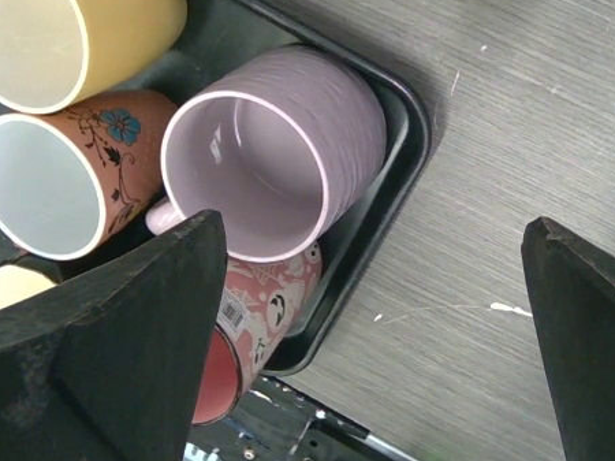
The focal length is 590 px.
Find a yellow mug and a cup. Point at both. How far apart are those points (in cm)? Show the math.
Yellow mug: at (64, 6), depth ≈ 26.5 cm
Cup: at (274, 140), depth ≈ 36.9 cm
Gap in the image plane ≈ 9.5 cm
Depth gap = 36.9 - 26.5 = 10.4 cm
Total distance = √(gap in the image plane² + depth gap²) = √(9.5² + 10.4²) = 14.1 cm
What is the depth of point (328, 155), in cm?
27.9
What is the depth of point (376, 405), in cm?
42.9
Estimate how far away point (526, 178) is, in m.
0.34
